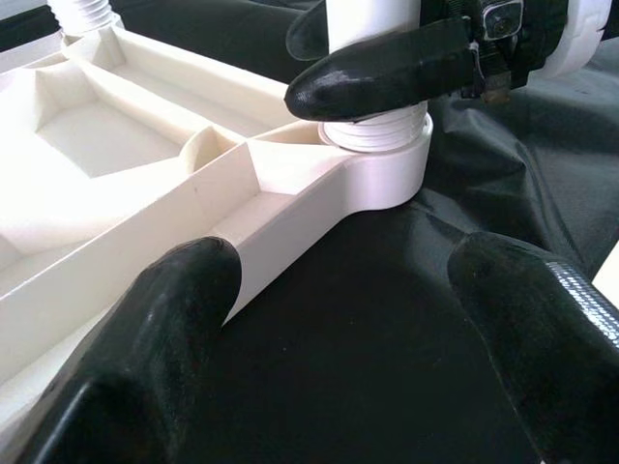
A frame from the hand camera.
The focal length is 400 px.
Query: Quick one: depth of pixel (283, 263)?
Result: Approx. 17.6 cm
Query: Check whether the distance from the camera to pixel (516, 259) is below 13 cm. Answer yes or no.
Result: Yes
Query: Tell me the distance between the camera and pixel (542, 71).
Result: Approx. 14.3 cm
Query: How far from the camera would you say pixel (551, 427) is?
Result: Approx. 6.3 cm
Query: Looking at this photo, what's the depth of pixel (296, 391)?
Result: Approx. 14.2 cm
Query: Depth of pixel (438, 65) from the viewer?
Result: Approx. 12.6 cm
Query: What's the z-distance of pixel (536, 402) from the camera?
Result: Approx. 6.6 cm
Query: Please determine how far apart pixel (551, 427) and pixel (438, 65) are.
Result: Approx. 10.4 cm
